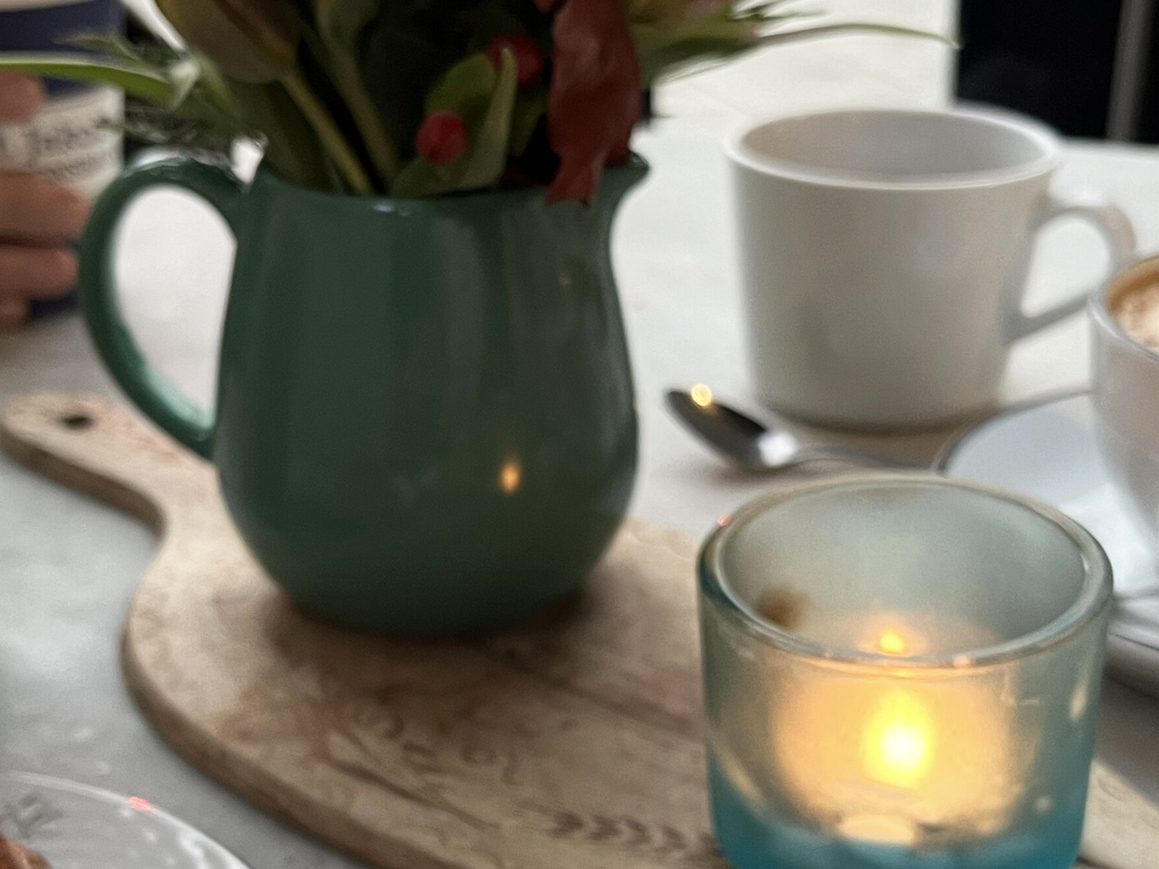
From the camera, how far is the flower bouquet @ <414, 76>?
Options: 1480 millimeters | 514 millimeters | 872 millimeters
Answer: 514 millimeters
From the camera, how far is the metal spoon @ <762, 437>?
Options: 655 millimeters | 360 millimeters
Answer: 655 millimeters
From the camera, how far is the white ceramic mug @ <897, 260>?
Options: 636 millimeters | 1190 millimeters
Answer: 636 millimeters
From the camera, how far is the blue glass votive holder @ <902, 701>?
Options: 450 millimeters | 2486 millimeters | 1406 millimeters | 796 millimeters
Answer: 450 millimeters
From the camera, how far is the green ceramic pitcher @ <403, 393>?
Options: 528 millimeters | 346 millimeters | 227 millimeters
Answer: 528 millimeters
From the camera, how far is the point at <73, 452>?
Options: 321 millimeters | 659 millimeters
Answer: 659 millimeters
